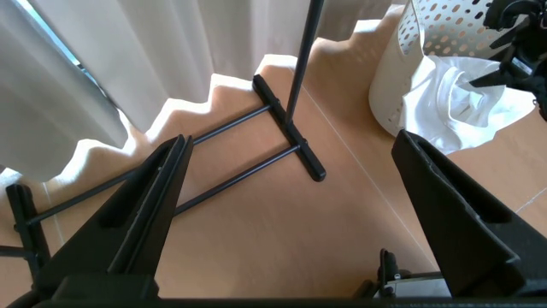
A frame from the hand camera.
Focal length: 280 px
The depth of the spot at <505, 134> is 95.9 centimetres.
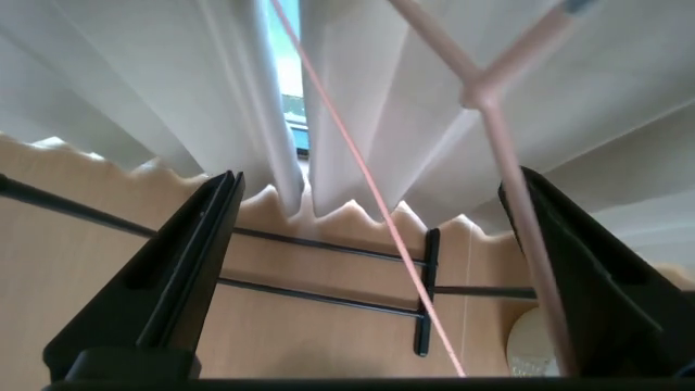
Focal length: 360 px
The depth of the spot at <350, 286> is 115.7 centimetres.
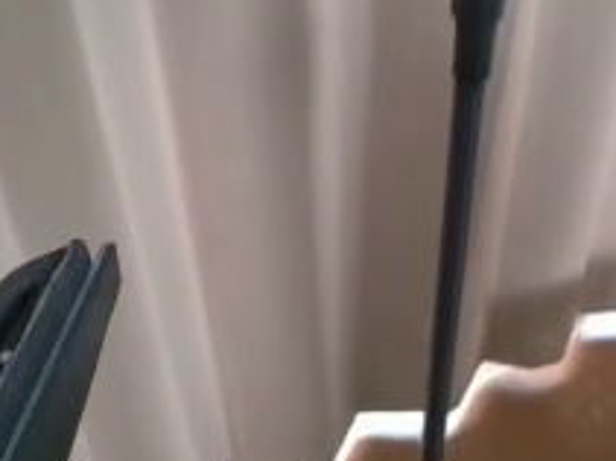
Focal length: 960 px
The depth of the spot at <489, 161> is 108.0 centimetres.
